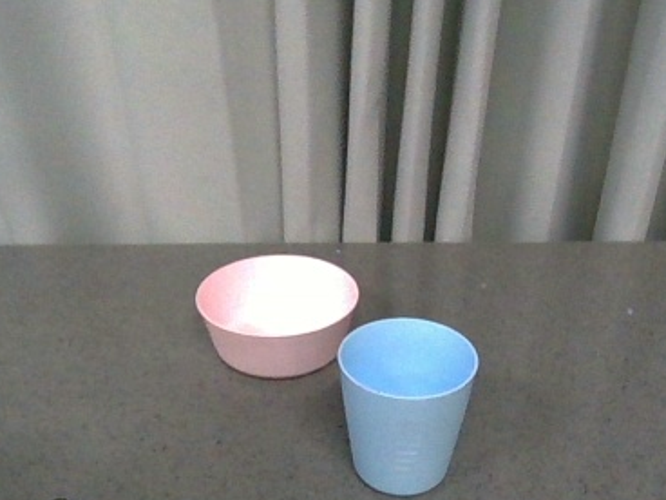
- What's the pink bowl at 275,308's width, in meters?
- 0.116 m
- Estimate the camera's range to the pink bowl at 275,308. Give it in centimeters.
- 58.9 cm
